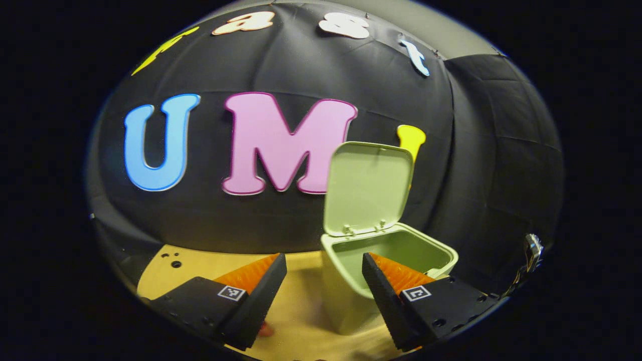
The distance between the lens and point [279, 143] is 15.2 inches.
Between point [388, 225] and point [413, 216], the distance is 12.2 inches.
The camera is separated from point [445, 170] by 18.1 inches.
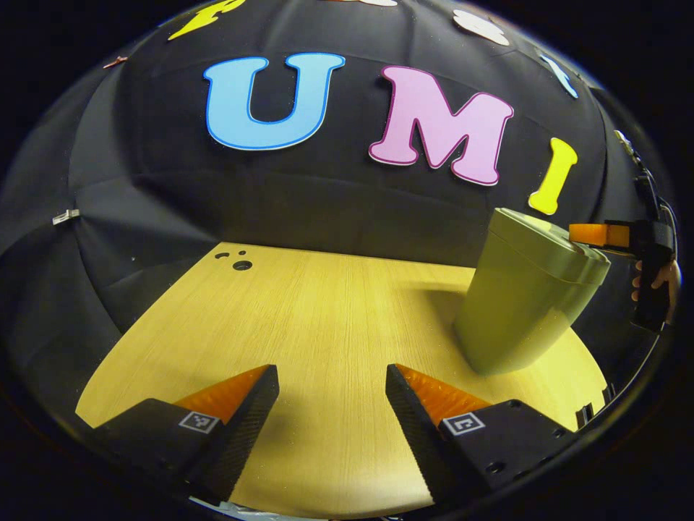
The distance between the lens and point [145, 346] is 10.4 inches.
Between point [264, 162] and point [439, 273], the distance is 23.8 inches.
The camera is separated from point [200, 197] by 20.8 inches.
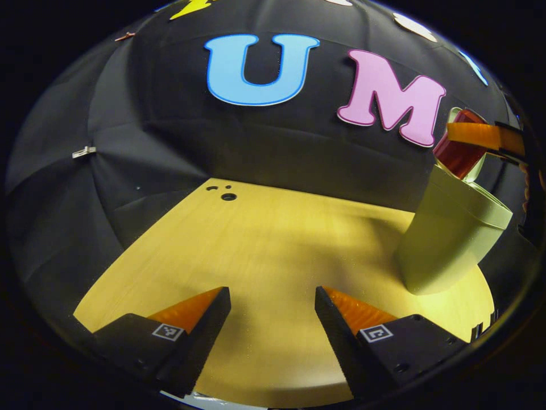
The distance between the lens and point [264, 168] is 24.3 inches.
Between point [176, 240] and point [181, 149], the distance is 15.9 inches.
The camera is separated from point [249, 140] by 21.6 inches.
